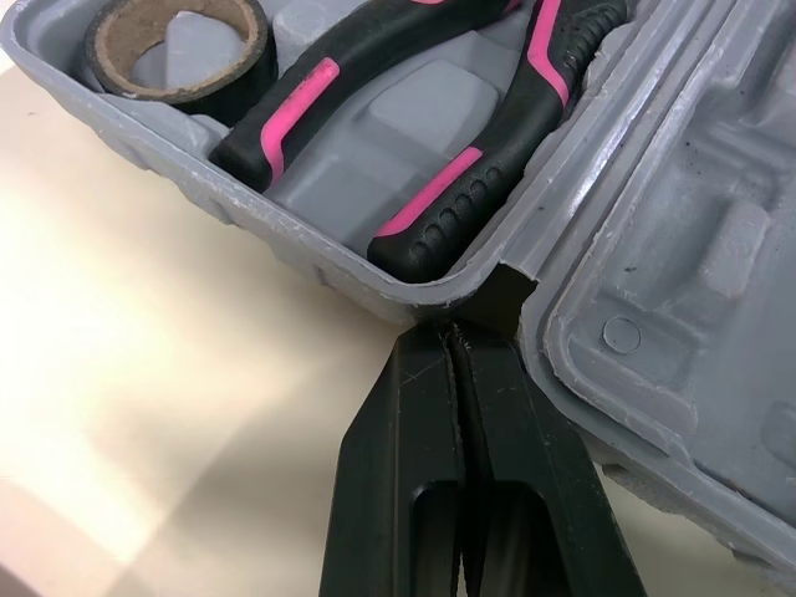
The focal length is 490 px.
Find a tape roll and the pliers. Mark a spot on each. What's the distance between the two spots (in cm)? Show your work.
Tape roll: pixel (128, 27), depth: about 11.4 cm
Pliers: pixel (418, 245), depth: about 8.6 cm
Offset across the image: about 8.7 cm
Depth offset = 11.4 - 8.6 = 2.8 cm
Straight-line distance = sqrt(offset across the image^2 + depth offset^2) = sqrt(8.7^2 + 2.8^2) = 9.1 cm
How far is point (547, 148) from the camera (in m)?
0.095
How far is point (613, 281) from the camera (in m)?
0.101
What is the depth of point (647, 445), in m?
0.072
